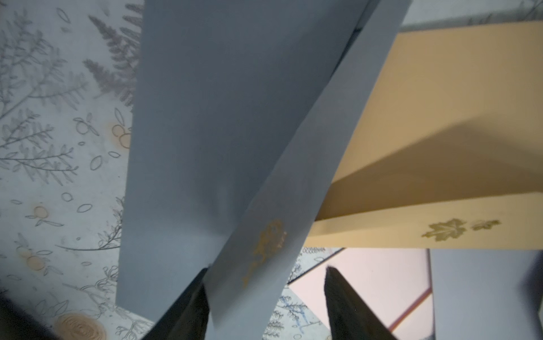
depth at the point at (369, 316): 65 mm
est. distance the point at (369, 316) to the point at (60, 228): 182 mm
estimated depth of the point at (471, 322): 142 mm
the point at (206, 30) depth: 90 mm
